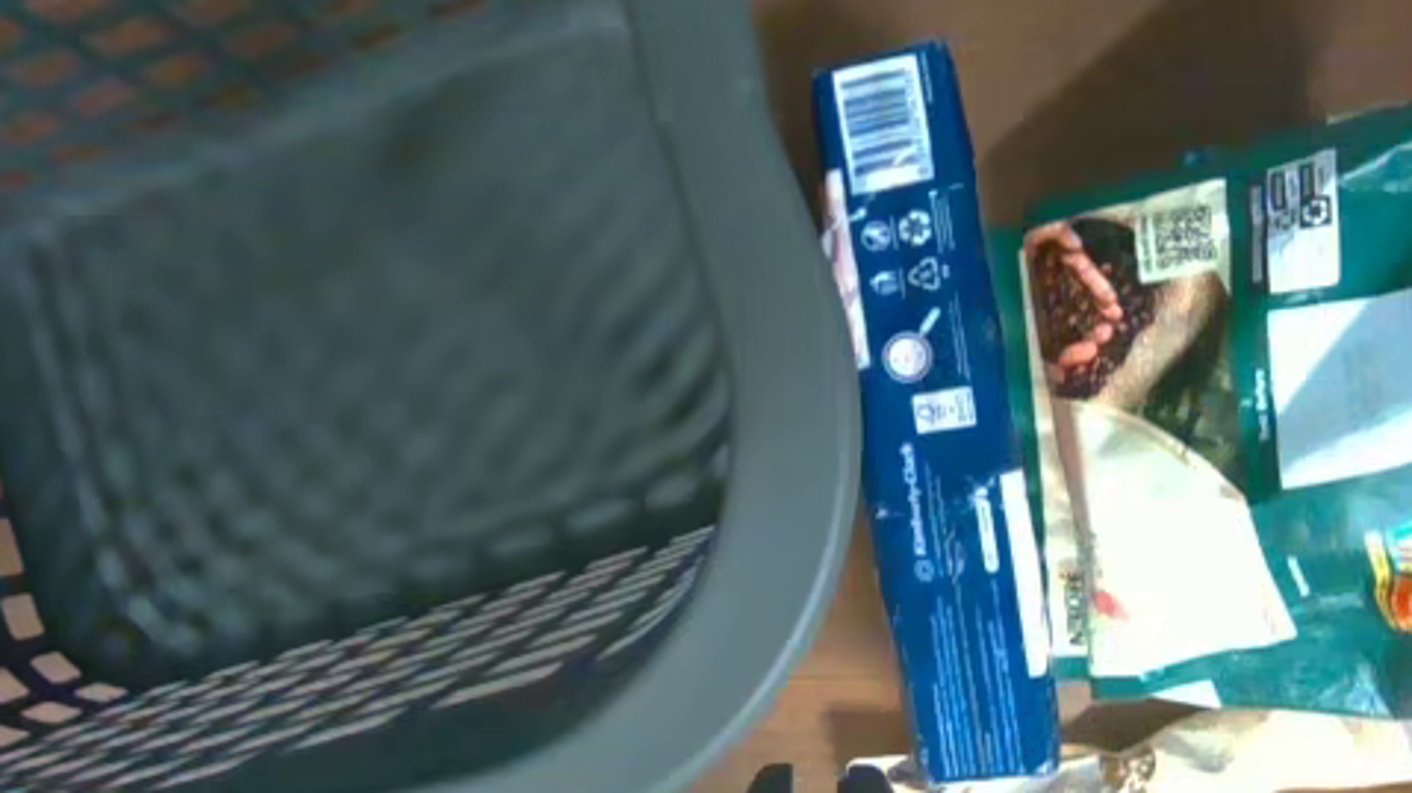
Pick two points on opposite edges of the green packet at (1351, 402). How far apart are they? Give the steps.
Physical size ≈ 20.5 cm
Opposite edges: (1342, 118), (1362, 713)
Size in the image = √((1362 - 1342)² + (713 - 118)²) = 595 px
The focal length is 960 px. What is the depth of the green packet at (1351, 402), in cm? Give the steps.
Distance from the camera = focal length · physical size / size in the image = 960 · 20.5 / 595 = 33.1 cm
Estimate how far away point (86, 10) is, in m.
0.329
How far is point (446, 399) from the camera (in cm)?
41.8
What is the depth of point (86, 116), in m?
0.381
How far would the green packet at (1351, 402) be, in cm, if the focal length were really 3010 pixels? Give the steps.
Distance from the camera = focal length · physical size / size in the image = 3010 · 20.5 / 595 = 103.7 cm
